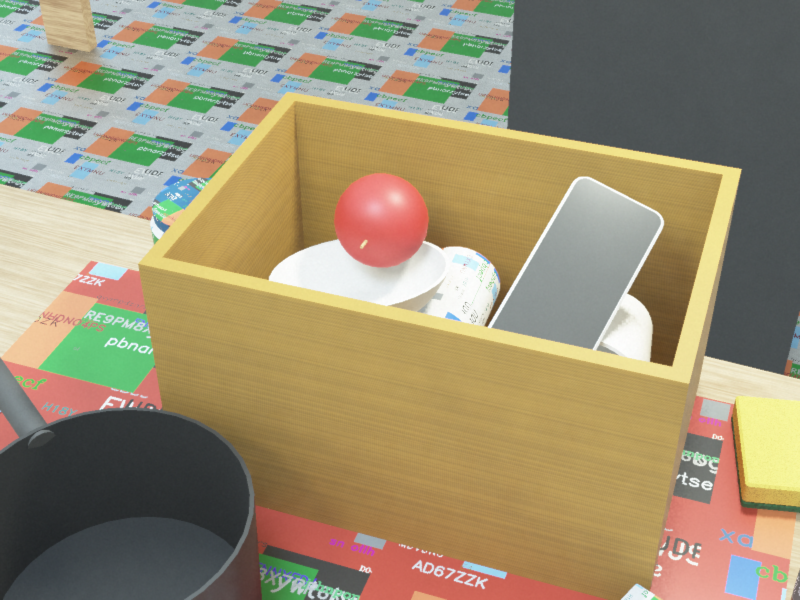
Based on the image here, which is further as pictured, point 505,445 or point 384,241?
point 384,241

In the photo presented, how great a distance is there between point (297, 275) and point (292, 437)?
15.2cm

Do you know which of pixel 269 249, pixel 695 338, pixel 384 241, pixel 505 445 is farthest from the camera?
pixel 269 249

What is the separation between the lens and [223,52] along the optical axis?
3629mm

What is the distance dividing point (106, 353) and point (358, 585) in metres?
0.354

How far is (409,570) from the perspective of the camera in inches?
35.98

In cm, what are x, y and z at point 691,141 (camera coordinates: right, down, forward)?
(49.3, -26.8, 206.9)

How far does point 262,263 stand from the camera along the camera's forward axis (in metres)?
1.033

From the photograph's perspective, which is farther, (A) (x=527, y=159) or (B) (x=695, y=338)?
(A) (x=527, y=159)

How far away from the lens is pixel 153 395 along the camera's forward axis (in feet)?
3.499

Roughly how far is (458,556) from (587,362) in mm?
230

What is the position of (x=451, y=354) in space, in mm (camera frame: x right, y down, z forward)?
(34, 36, 800)

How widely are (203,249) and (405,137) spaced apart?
204mm

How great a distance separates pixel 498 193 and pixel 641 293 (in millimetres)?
147

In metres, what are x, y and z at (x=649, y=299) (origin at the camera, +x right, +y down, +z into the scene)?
(0.210, 0.000, 1.028)

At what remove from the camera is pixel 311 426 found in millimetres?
888

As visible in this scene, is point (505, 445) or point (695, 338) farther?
point (505, 445)

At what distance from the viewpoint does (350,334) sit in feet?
2.691

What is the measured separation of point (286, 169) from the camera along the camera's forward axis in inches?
41.02

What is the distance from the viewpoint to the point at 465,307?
0.973 m

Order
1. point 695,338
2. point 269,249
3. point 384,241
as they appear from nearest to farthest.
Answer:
point 695,338, point 384,241, point 269,249

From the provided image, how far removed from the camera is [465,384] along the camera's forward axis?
0.812 m

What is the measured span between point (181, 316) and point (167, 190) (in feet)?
0.851
